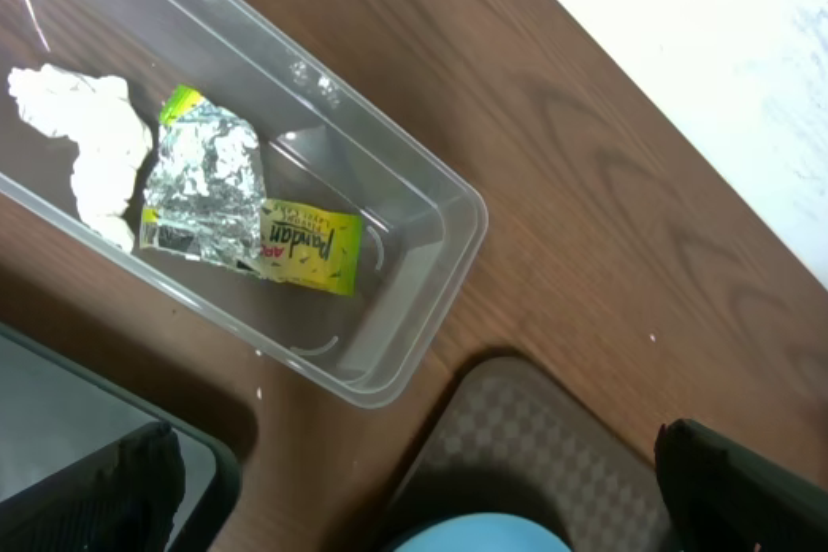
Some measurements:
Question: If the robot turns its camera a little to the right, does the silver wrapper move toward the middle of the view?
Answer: No.

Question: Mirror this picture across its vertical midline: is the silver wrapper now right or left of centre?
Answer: Right.

